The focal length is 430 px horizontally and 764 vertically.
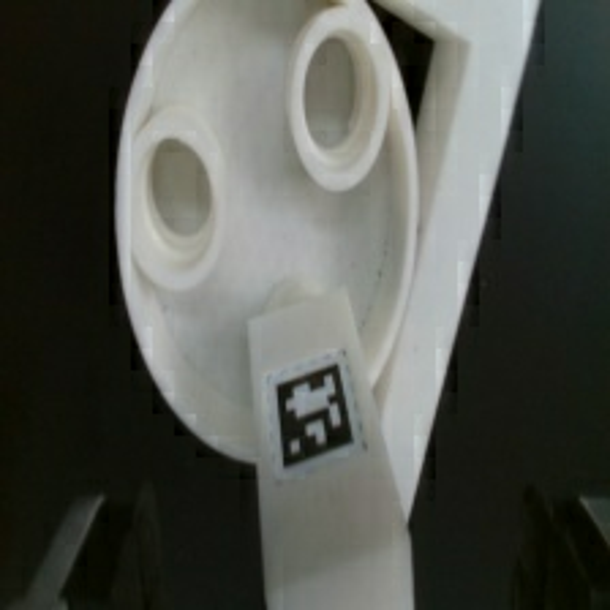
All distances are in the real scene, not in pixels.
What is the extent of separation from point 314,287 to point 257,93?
4.7 centimetres

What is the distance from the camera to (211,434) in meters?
0.161

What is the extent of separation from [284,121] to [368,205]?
3.8cm

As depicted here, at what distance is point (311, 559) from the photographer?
0.351ft

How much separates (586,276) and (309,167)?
14.1 centimetres

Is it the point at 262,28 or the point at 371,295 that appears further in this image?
the point at 371,295

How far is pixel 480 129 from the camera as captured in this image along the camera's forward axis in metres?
0.150

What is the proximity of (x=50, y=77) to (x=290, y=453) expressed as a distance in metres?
0.117

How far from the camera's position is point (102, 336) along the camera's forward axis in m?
0.177

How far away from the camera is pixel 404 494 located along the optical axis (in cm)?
17.5

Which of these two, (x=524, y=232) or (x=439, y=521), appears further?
(x=439, y=521)

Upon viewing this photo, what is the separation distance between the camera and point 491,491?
0.217 metres

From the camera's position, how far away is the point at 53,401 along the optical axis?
0.179m

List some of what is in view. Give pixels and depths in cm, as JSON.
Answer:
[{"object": "leg", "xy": [322, 409], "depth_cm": 12.9}, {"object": "seat disc", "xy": [246, 246], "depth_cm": 16.6}]

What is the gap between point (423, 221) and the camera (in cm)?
15.7

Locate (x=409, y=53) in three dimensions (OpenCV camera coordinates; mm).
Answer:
(39, -54, 168)

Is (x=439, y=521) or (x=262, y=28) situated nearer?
(x=262, y=28)

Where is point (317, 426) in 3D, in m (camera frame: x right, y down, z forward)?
(0.002, 0.021, 0.127)
